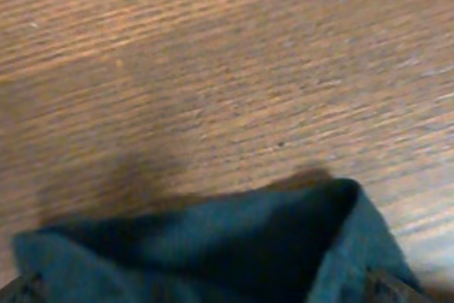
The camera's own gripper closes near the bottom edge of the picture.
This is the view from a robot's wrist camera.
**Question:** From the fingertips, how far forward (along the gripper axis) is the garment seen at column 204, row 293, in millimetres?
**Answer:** About 34 mm, forward only.

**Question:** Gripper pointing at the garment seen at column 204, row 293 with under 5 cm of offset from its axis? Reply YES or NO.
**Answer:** YES.

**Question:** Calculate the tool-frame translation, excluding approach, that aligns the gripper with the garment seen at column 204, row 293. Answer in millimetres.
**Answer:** It's 1 mm left and 35 mm down.

